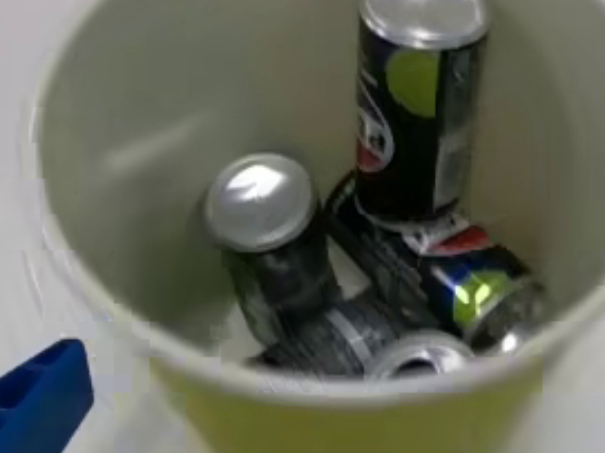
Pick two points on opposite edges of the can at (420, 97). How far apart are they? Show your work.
Real size ~ 4.7 cm
Opposite edges: (357, 95), (475, 99)
Size in the image = sqrt((475 - 357)**2 + (99 - 95)**2) = 118 px
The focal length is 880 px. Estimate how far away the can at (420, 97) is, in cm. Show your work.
Depth = focal length * real size / size in the image = 880 * 4.7 / 118 = 35.1 cm
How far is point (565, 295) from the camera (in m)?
0.346
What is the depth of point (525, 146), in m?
0.385
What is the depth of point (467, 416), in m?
0.244
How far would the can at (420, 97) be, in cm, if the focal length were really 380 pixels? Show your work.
Depth = focal length * real size / size in the image = 380 * 4.7 / 118 = 15.1 cm
